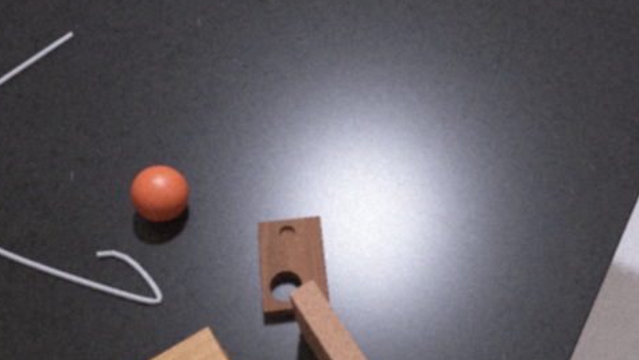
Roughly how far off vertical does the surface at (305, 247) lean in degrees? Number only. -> 90
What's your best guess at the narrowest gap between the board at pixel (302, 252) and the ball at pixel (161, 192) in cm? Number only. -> 5.3
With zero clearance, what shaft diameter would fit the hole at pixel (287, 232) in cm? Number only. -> 1.2
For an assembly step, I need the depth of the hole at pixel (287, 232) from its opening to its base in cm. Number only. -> 0.4
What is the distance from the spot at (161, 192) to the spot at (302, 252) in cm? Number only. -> 10.7
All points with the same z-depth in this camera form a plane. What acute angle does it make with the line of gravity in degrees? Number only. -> 61
